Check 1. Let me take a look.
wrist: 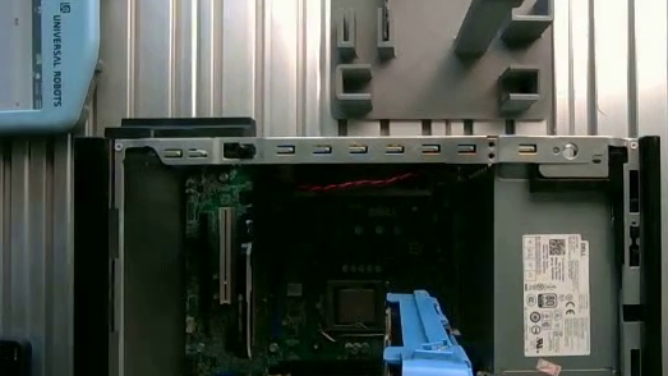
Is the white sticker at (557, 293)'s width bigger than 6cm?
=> No.
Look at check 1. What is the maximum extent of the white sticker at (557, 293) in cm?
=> 7.7cm.
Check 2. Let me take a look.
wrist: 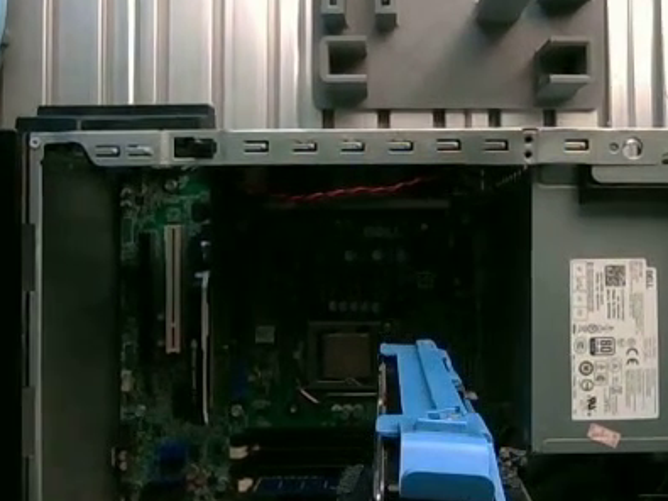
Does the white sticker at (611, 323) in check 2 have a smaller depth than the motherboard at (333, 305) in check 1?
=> Yes.
